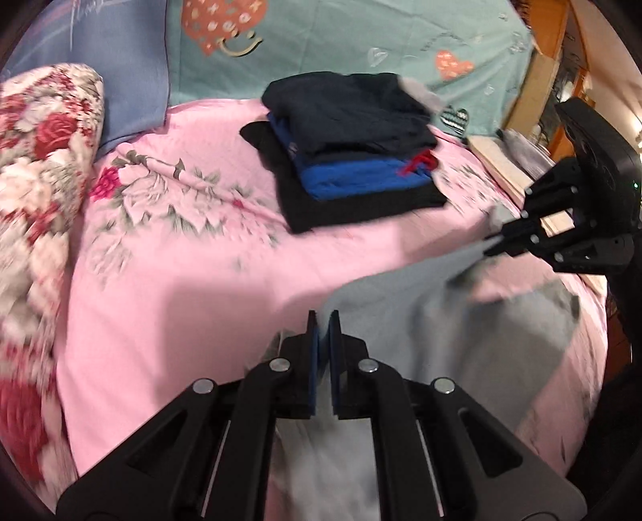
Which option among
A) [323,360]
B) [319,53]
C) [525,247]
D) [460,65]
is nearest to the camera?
[323,360]

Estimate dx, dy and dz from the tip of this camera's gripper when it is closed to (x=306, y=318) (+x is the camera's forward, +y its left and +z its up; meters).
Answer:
(0.076, 0.012, -0.020)

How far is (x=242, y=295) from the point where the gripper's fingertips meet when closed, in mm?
101

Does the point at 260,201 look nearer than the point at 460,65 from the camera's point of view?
Yes

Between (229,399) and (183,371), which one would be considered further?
(183,371)

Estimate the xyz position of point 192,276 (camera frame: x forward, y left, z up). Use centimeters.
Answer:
(20.2, 11.6, -2.0)

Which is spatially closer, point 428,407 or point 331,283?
point 428,407

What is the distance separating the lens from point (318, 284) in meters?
0.23

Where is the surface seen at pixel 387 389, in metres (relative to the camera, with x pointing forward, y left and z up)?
(0.065, -0.020, -0.041)

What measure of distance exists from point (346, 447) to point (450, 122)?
896mm

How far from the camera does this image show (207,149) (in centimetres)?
31.1

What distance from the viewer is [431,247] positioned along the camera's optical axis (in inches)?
12.11

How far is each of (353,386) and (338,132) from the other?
23.4 cm

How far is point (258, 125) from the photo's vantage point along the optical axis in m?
0.34

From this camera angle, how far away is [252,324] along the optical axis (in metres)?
0.19

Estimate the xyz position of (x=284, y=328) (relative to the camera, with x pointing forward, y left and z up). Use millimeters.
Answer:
(195, 30, -61)

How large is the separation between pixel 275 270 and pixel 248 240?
44 millimetres

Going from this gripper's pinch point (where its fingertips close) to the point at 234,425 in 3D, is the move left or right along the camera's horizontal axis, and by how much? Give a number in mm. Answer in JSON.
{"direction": "left", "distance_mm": 22}

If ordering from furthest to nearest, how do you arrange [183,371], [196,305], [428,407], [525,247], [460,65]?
[460,65] → [525,247] → [196,305] → [183,371] → [428,407]

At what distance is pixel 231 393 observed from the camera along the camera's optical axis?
0.07 m

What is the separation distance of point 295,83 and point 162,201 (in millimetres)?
219

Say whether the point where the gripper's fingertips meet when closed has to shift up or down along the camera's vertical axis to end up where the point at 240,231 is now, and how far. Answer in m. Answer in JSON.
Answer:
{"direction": "up", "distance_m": 0.059}

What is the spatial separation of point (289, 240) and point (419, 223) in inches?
7.69

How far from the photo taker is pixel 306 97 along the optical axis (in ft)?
0.81

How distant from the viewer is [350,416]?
0.06m

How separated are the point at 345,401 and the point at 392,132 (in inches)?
11.11

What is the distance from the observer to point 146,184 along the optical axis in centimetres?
24.4
